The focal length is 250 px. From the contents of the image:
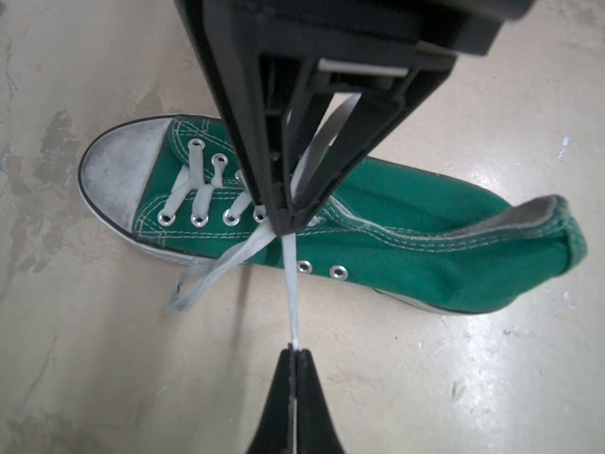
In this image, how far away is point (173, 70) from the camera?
0.204 metres

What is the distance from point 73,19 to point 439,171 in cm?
34.5

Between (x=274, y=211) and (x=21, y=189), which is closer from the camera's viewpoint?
(x=274, y=211)

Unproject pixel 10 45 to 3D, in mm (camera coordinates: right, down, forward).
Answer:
(-284, -165, 234)

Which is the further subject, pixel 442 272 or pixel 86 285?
pixel 86 285

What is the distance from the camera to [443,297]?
0.115 meters

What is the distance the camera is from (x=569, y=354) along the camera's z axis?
0.140 metres

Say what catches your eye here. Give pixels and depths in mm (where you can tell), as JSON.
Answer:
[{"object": "single lace strand", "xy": [291, 283]}, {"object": "whitish laces", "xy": [204, 197]}, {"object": "green shoe", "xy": [419, 220], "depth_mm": 124}, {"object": "beige tabletop", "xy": [66, 373], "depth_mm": 172}]

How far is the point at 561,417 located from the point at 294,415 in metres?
0.157

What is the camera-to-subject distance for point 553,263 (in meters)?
0.101

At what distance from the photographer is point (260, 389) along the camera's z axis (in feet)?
0.510

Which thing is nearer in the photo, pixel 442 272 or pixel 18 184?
pixel 442 272

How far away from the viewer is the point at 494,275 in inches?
4.23

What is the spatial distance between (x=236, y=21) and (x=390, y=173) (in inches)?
4.25

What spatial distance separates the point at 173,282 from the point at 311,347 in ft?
0.328

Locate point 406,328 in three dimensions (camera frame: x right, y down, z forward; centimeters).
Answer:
(6.0, 5.5, 15.1)

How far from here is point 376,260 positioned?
0.118 m

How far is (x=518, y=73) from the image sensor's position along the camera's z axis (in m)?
0.168
